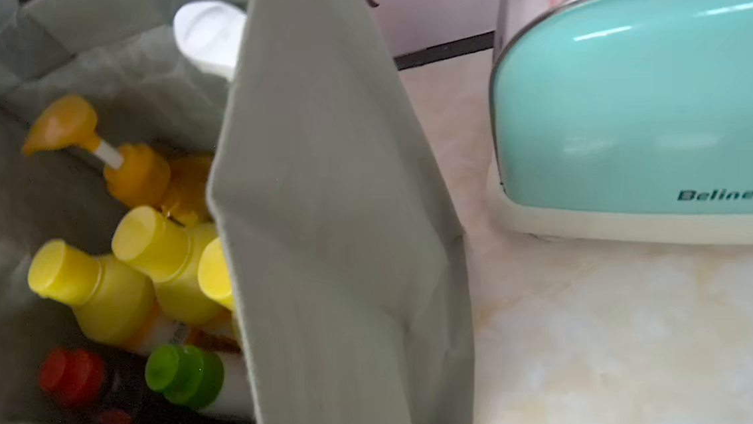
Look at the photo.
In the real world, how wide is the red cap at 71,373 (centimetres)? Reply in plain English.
Approximately 4 centimetres.
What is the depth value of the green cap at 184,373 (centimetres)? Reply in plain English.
24 centimetres or so.
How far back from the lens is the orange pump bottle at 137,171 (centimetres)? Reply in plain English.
It's roughly 26 centimetres from the lens.
